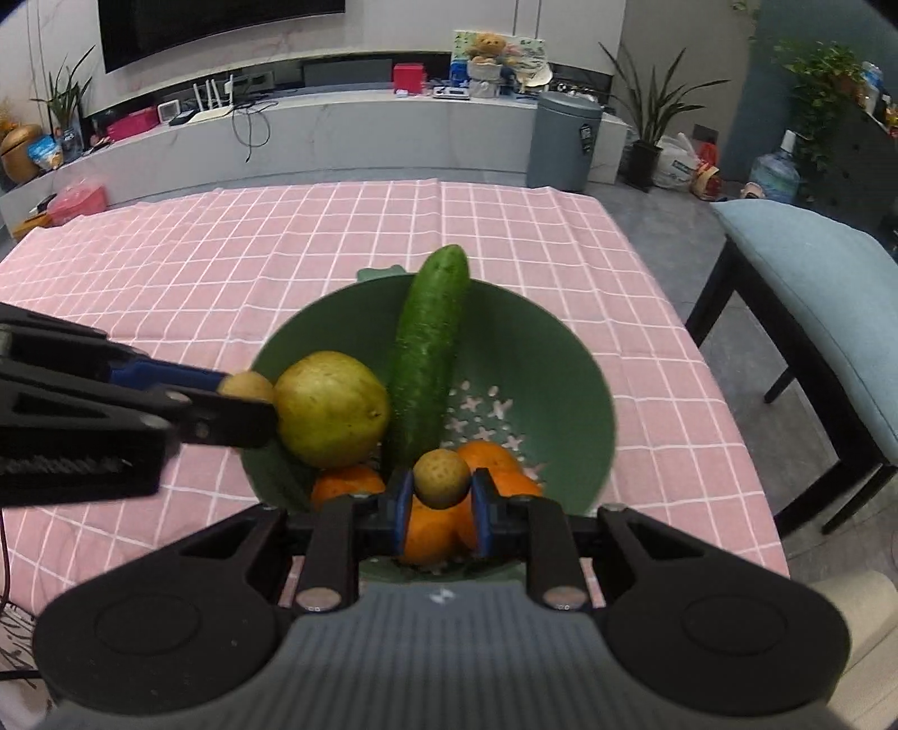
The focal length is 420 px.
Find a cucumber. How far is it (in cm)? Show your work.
Location: (430, 360)
Endpoints: (392, 356), (455, 368)
Apparent span = √((455 − 392)² + (368 − 356)²) = 64 px
Real span ≈ 3.7 cm
Distance from the camera = focal length × real span ÷ apparent span = 420 × 3.7 ÷ 64 = 24.3 cm
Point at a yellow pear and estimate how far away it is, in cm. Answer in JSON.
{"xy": [331, 410], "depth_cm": 19.8}
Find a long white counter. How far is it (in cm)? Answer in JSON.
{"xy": [337, 135], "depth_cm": 144.5}
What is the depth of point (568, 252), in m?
0.454
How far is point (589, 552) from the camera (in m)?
0.090
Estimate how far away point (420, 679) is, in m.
0.038
